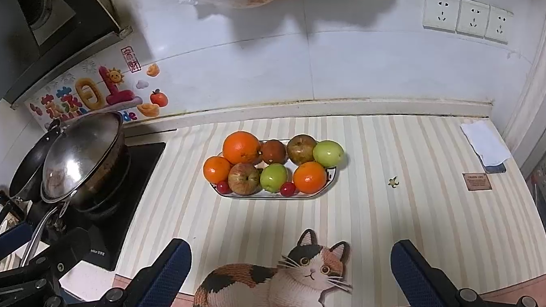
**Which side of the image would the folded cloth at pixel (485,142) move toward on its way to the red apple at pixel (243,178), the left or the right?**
left

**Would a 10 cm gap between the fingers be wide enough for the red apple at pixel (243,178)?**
yep

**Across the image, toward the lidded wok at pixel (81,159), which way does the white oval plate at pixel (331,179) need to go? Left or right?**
left

